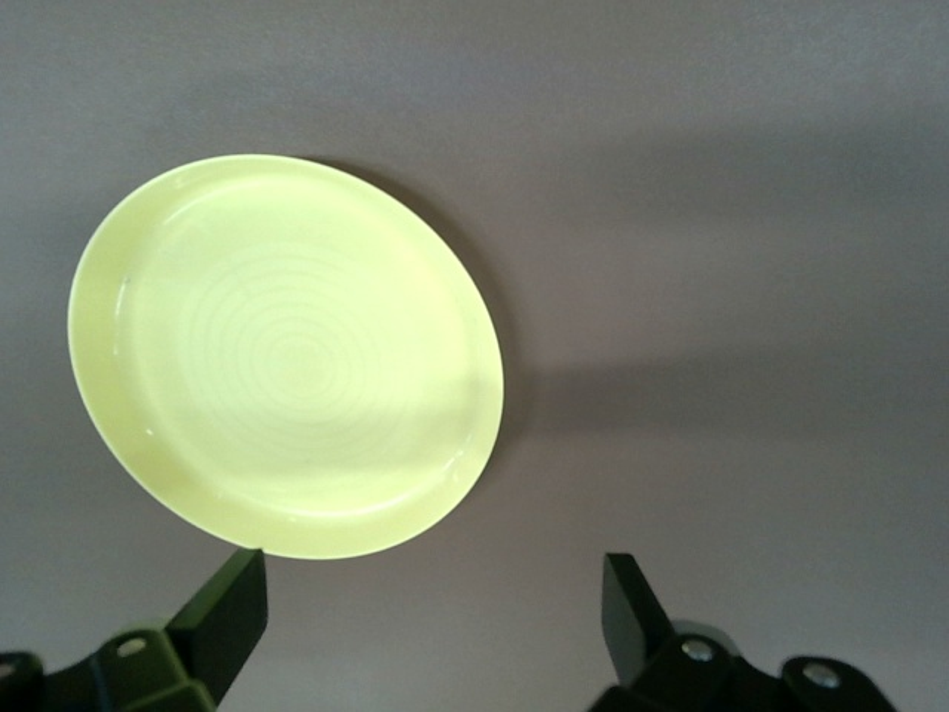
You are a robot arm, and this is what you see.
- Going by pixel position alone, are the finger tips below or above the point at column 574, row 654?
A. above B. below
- A
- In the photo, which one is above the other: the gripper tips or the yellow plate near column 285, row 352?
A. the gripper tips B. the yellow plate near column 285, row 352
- B
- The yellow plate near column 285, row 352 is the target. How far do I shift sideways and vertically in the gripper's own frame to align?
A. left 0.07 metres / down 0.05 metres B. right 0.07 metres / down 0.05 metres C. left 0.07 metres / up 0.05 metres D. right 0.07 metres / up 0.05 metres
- C
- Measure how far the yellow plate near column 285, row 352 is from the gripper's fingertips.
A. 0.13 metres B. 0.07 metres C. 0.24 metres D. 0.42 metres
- A
